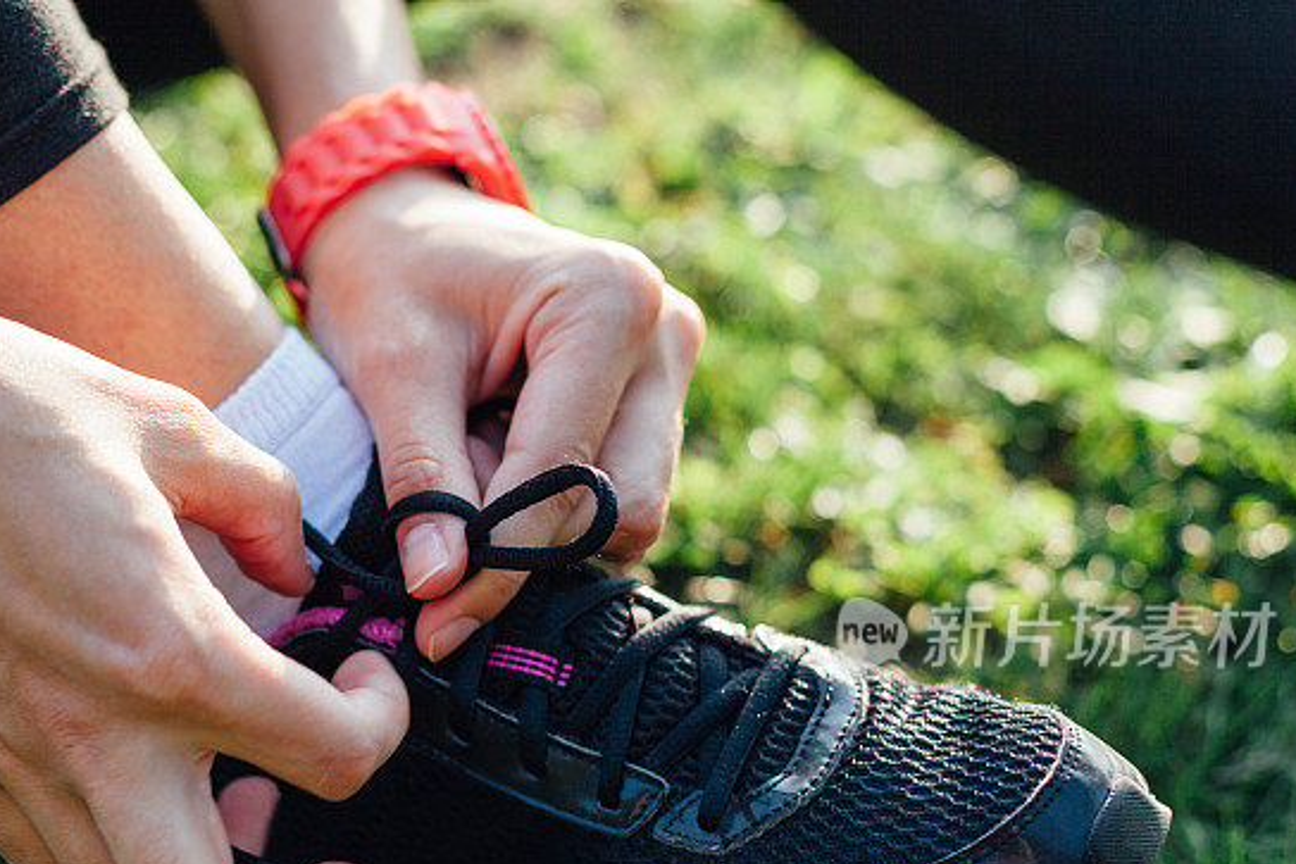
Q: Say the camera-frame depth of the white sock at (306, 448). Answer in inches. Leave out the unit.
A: 18.3
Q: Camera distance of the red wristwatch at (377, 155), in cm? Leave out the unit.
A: 49.7
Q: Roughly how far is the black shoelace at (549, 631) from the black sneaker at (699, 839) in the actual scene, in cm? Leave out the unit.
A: 6.1
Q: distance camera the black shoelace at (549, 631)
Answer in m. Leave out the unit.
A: 0.459
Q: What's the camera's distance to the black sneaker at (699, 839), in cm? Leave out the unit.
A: 44.3
